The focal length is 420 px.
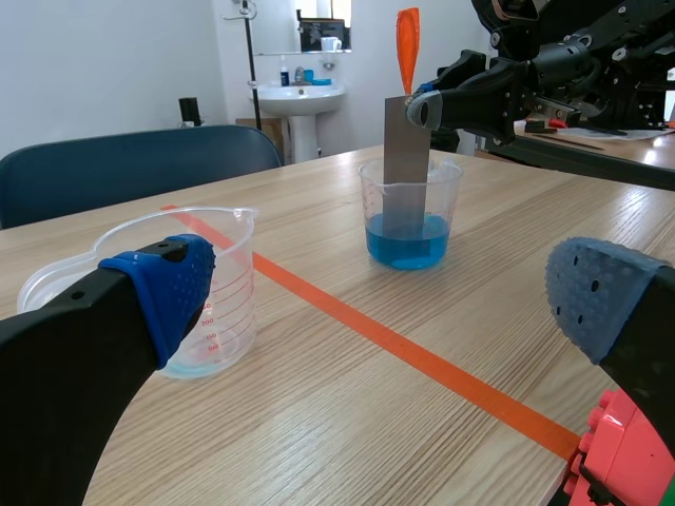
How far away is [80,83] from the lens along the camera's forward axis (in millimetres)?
1901

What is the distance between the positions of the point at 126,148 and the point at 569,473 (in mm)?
704

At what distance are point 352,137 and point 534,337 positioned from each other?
8.254ft

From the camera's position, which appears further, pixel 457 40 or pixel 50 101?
pixel 457 40

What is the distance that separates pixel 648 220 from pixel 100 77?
2.278 meters

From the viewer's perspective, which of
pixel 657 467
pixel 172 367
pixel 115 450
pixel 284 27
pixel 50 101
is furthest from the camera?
pixel 284 27

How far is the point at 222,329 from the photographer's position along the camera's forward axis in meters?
0.246

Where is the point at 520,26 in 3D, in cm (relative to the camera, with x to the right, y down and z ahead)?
(13.8, -18.0, 31.5)

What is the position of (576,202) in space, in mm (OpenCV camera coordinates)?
(314, -77, 549)

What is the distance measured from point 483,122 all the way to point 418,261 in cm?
12.9

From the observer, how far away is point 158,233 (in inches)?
10.72

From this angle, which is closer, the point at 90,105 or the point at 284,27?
the point at 90,105

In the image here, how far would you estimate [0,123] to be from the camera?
169.5 centimetres

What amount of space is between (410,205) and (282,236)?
0.566ft

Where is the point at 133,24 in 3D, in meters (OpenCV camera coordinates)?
(-1.032, -1.174, 2.039)

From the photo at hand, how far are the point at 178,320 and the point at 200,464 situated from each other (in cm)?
14.4

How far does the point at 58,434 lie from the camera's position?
0.209ft

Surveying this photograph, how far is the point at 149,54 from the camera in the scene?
2.134 meters

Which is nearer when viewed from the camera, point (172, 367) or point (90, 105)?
point (172, 367)

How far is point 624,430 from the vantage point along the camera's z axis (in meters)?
0.161

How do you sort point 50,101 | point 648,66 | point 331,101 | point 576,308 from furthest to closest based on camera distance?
point 331,101
point 50,101
point 648,66
point 576,308

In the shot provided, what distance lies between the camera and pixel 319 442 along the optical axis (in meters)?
0.216

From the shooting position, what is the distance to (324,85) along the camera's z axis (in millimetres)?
2534
